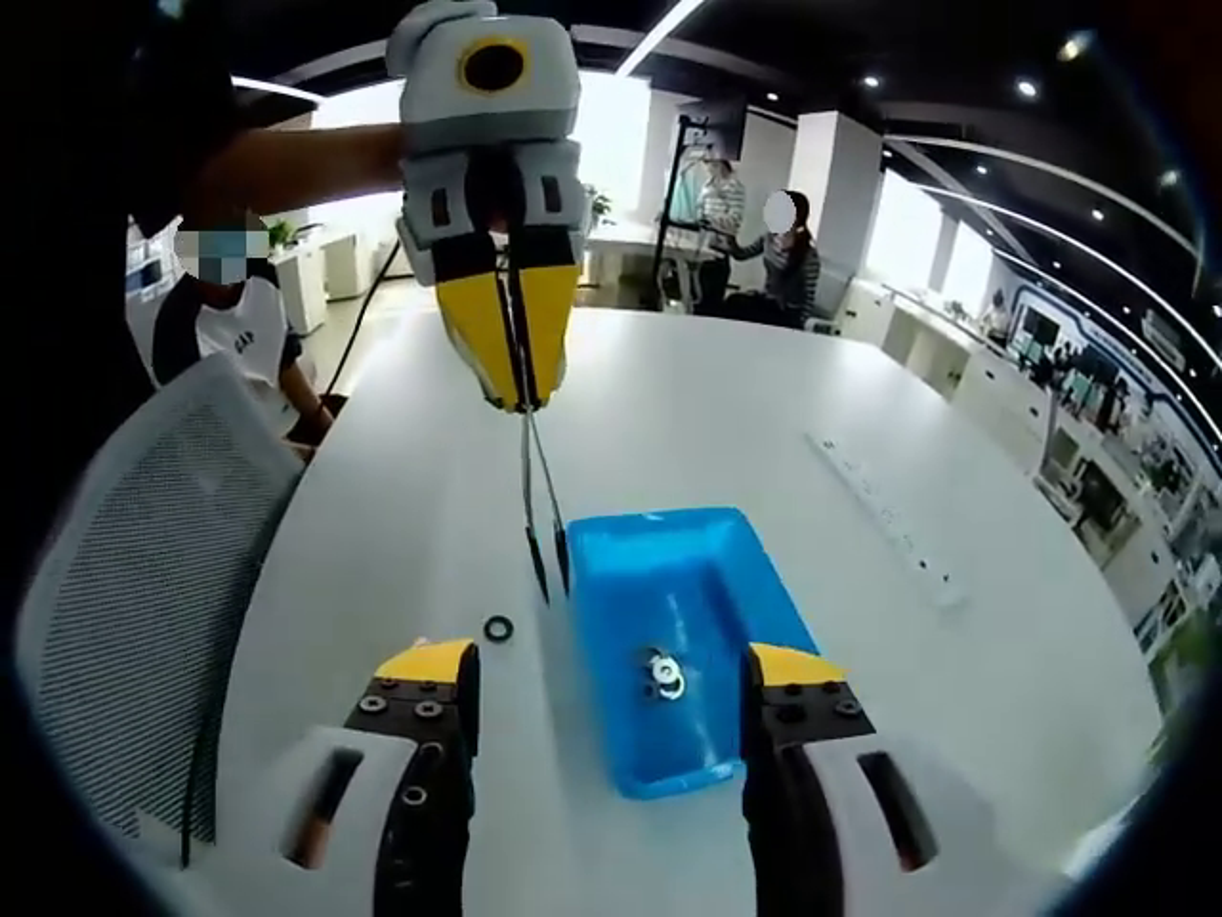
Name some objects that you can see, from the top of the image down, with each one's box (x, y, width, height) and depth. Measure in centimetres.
- white cabinet: [321, 233, 51, 67], 292.2 cm
- white cabinet: [271, 246, 56, 88], 213.1 cm
- white cabinet: [836, 281, 59, 67], 266.4 cm
- white power strip: [804, 434, 162, 175], 29.5 cm
- blue plastic tray: [567, 508, 250, 291], 27.7 cm
- black rubber ring: [483, 615, 31, 29], 23.4 cm

